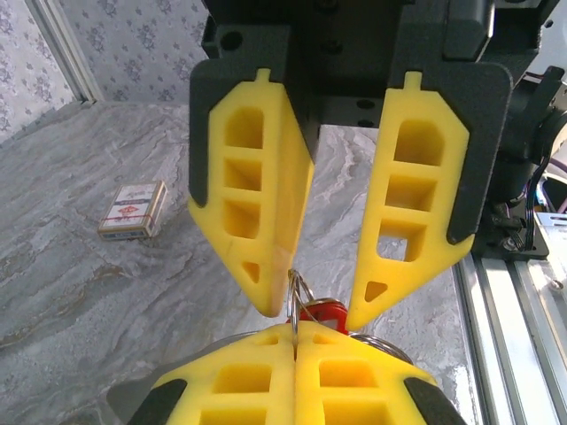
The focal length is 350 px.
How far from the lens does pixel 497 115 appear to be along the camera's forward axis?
0.247 feet

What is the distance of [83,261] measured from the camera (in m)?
0.386

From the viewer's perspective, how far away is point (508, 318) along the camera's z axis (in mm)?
298

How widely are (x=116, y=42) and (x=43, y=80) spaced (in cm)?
16.4

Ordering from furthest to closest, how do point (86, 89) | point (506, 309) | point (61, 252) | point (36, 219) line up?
point (86, 89)
point (36, 219)
point (61, 252)
point (506, 309)

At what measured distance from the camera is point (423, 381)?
62mm

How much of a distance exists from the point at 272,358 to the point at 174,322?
279mm

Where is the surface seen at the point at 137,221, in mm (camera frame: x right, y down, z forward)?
(-173, 10, 400)

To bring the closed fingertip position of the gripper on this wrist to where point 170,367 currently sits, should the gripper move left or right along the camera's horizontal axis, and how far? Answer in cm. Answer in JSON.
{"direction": "left", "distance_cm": 10.0}

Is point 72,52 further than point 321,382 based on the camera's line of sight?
Yes

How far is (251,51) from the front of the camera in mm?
89

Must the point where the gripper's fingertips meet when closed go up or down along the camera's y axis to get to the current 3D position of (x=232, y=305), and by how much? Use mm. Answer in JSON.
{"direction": "down", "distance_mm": 53}

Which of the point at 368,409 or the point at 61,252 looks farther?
the point at 61,252

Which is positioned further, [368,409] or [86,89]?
[86,89]

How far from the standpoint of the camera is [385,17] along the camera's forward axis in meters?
0.085

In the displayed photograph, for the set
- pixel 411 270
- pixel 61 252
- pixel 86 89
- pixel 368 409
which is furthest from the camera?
pixel 86 89

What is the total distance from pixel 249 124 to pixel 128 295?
313 millimetres

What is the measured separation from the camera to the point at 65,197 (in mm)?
478

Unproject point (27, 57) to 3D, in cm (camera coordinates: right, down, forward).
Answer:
(-50.0, -29.9, 66.0)

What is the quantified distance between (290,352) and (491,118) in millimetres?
67

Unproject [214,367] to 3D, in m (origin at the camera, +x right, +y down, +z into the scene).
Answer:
(-0.015, 0.031, 0.069)

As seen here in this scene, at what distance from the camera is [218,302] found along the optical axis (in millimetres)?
333

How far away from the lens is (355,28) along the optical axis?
0.298 feet

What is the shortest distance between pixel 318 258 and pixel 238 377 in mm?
294

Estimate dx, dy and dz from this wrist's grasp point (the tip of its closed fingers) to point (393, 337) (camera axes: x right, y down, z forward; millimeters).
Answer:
(89, 71, 201)

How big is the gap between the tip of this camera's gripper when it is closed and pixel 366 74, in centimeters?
8.3
